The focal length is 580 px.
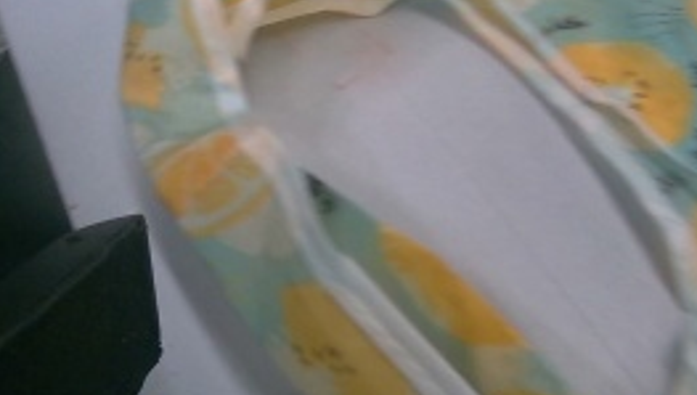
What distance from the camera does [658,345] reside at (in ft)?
0.46

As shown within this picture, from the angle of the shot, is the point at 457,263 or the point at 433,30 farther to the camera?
the point at 433,30

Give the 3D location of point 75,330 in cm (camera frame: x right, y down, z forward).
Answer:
(-3.3, 1.6, 7.2)

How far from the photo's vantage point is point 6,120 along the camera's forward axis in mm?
225

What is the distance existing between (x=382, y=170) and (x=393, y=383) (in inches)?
3.37

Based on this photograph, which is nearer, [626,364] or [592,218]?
[626,364]

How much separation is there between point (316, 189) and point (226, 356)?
51 millimetres

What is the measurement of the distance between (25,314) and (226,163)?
68 mm

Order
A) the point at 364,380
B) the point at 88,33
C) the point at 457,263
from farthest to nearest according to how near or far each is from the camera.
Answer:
the point at 88,33 > the point at 457,263 > the point at 364,380

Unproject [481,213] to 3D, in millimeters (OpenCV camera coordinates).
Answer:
(39, 5, 165)

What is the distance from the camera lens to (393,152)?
179 millimetres

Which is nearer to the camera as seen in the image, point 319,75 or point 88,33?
point 319,75

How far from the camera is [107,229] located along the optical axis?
8.7 cm

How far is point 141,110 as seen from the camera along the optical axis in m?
0.15

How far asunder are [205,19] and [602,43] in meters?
0.13

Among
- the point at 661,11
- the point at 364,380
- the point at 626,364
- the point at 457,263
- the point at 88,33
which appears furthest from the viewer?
the point at 88,33

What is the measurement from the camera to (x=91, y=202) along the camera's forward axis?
7.19 inches

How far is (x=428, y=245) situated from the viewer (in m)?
0.16

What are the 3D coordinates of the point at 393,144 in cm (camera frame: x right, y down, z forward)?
(1.4, -1.7, 18.0)

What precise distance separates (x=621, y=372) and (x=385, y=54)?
0.12 metres

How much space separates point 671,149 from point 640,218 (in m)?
0.03

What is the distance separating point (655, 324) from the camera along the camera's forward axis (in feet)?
0.46

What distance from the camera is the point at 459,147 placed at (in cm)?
17.7
